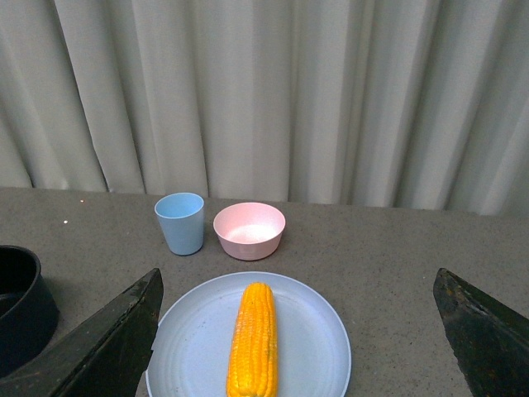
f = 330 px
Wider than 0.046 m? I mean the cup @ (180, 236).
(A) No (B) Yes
B
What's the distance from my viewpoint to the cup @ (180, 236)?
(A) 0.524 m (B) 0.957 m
A
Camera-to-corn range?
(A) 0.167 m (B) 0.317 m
B
